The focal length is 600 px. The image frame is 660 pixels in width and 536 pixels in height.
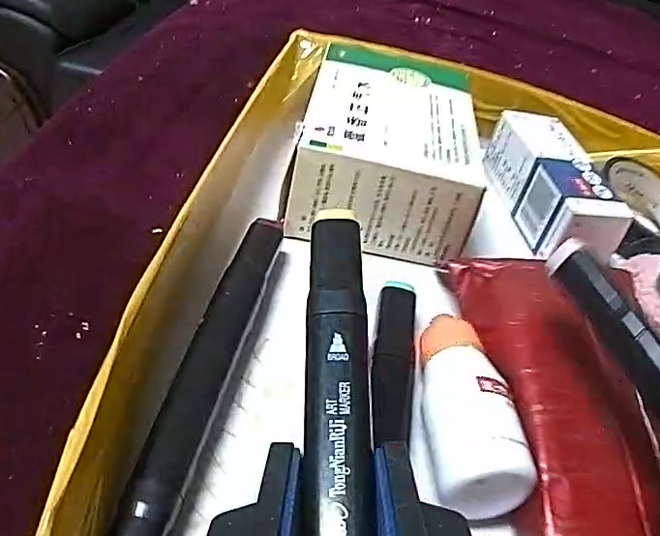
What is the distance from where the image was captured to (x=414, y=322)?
0.190 meters

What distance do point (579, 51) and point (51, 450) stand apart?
51.3cm

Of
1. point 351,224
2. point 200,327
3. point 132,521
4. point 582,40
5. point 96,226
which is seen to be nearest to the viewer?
point 132,521

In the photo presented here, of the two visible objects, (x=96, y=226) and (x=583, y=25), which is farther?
(x=583, y=25)

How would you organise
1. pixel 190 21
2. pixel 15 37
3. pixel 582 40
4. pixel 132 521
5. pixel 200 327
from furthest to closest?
pixel 15 37, pixel 582 40, pixel 190 21, pixel 200 327, pixel 132 521

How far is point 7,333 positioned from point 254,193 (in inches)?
4.35

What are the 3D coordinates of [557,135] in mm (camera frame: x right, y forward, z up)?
(108, 263, 64)

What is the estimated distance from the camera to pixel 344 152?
0.665 ft

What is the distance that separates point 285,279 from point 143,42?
21.9 cm

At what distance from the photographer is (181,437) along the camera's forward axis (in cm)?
14.8

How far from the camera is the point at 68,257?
0.200 m

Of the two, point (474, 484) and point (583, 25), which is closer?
point (474, 484)

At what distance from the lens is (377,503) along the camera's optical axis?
104mm

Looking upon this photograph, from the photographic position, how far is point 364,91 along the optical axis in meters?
0.239

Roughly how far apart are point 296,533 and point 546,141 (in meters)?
0.218

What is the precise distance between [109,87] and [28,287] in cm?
14.9

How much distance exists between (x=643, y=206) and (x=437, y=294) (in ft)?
0.503

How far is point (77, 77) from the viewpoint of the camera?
1.082 m

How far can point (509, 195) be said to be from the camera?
263 millimetres

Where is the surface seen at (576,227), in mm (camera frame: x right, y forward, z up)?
(99, 225, 17)

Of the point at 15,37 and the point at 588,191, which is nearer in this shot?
the point at 588,191

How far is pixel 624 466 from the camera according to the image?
5.84 inches

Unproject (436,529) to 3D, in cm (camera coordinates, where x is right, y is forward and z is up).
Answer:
(1.7, 8.7, -4.1)
